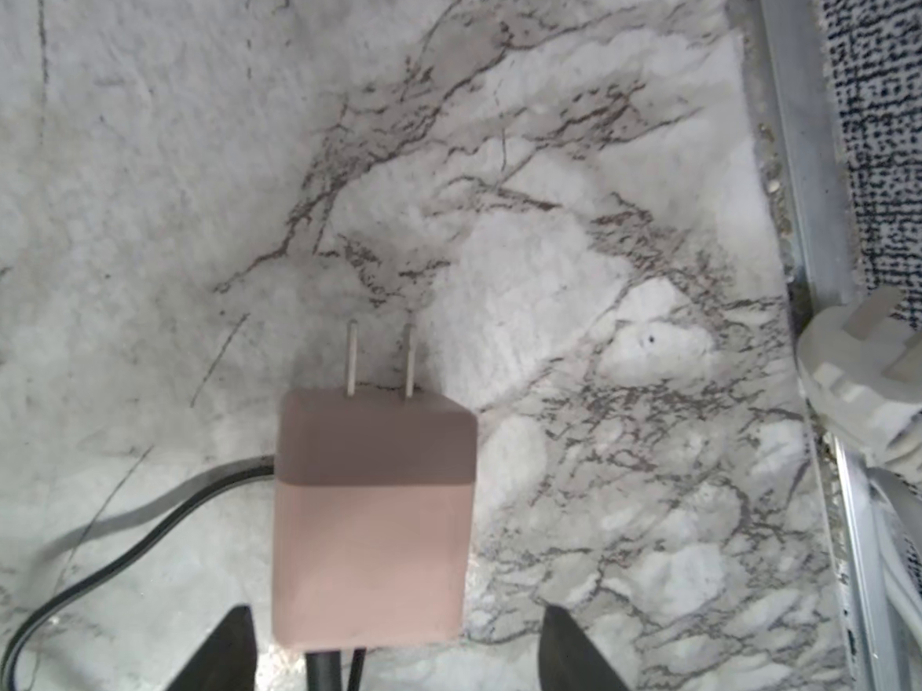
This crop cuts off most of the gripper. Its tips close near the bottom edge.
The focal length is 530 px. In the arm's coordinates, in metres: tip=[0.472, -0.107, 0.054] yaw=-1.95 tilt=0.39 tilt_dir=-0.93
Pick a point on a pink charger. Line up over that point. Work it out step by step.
Pink charger: at (371, 523)
Spot straight below the gripper: (393, 603)
Offset right in the picture ~ -0.004 m
Offset up in the picture ~ 0.017 m
Picture right, in the arm's axes = (cos(yaw), sin(yaw)) = (cos(-1.95), sin(-1.95)) = (-0.370, -0.929)
Picture up, in the arm's axes = (-sin(yaw), cos(yaw)) = (0.929, -0.370)
Move = offset right * picture right + offset up * picture up = -0.004 * (-0.370, -0.929) + 0.017 * (0.929, -0.370) = (0.017, -0.003) m
New position = tip + move = (0.472, -0.107) + (0.017, -0.003) = (0.489, -0.110) m
Distance to move = sqrt(0.017**2 + (-0.003)**2) = 0.017 m
Lined up already (within 0.02 m)? 0.017 < 0.02, so yes
